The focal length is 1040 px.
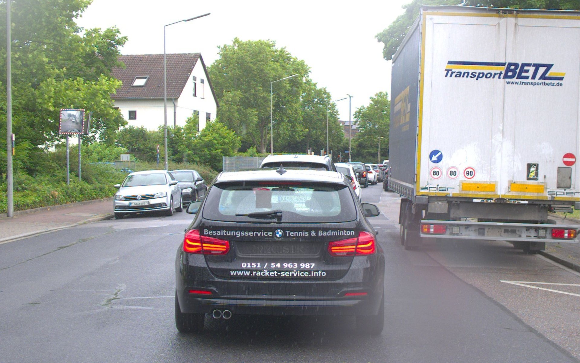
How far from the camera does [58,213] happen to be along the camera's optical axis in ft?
103

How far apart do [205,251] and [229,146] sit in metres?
65.6

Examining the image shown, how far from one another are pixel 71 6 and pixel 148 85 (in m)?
40.2

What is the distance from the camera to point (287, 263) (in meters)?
8.03

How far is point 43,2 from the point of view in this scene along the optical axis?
37530 mm

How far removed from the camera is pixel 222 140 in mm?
72796

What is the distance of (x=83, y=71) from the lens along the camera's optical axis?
1823 inches

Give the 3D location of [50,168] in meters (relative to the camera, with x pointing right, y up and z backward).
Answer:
(-8.56, 0.35, -37.25)

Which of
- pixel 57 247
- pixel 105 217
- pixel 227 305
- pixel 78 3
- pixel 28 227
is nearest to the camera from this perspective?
pixel 227 305

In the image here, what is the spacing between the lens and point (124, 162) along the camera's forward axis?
55.1 meters

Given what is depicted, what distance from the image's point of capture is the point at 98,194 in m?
39.0

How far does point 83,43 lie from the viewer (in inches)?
1568

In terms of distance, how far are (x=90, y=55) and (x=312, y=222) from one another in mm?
39911

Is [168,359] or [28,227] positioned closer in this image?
[168,359]

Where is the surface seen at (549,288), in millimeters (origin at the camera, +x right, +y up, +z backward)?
(3384, -1415, -13406)

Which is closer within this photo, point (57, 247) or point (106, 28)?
point (57, 247)

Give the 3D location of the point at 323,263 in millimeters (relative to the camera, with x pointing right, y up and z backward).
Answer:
(275, -659, -7981)

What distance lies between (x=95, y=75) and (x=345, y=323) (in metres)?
41.2

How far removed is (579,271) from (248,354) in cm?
885

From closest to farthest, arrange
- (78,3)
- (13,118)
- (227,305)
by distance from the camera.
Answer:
(227,305) < (13,118) < (78,3)

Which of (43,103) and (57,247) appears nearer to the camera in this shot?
(57,247)

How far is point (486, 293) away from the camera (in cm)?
1260

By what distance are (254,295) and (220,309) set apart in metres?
0.29
